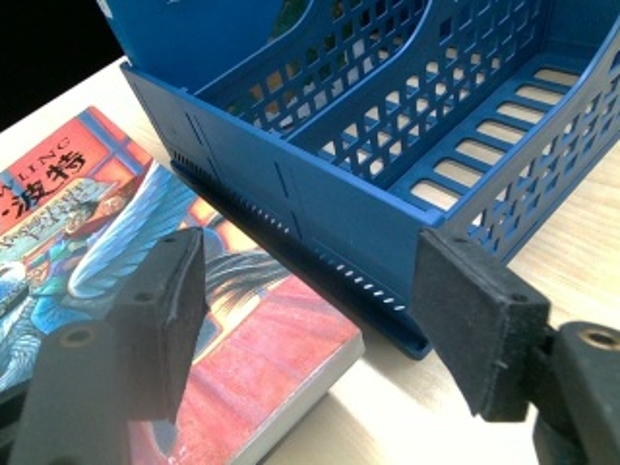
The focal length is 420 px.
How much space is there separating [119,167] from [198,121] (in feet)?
0.175

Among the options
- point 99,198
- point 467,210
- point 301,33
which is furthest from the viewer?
point 301,33

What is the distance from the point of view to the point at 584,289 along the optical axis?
0.712 ft

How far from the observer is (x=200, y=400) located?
142mm

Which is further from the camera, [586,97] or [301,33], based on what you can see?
[301,33]

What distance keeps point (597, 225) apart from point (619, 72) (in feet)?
0.259

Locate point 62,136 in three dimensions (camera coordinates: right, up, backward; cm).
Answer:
(-16.2, 6.3, -26.1)

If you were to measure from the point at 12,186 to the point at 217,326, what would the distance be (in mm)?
186

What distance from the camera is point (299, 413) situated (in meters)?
0.148

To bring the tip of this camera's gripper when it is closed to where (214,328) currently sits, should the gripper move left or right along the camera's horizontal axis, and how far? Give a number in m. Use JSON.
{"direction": "left", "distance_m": 0.035}

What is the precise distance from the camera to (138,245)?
0.194 metres

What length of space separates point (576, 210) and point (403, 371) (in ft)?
0.444

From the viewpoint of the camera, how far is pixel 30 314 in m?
0.181

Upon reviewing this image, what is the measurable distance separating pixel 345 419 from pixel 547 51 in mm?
309

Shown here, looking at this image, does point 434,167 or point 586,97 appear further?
point 434,167

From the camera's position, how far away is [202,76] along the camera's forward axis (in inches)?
11.54

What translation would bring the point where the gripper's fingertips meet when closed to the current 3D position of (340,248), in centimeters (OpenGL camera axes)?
(1.6, -0.2, -9.9)

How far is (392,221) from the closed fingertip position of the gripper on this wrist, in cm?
5.5

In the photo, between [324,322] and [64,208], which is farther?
[64,208]

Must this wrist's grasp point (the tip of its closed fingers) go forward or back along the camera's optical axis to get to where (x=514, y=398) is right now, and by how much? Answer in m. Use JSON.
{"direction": "back", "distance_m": 0.037}

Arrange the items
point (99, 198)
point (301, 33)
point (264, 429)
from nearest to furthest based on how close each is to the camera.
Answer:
point (264, 429)
point (99, 198)
point (301, 33)

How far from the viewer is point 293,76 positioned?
289 millimetres

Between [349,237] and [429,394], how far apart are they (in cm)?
8.1

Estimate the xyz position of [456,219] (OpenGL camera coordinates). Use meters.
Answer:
(0.051, 0.004, -0.154)

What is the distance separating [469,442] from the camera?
7.22 inches

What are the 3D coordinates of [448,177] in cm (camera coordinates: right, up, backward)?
(8.9, 3.6, -28.0)

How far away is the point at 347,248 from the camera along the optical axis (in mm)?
203
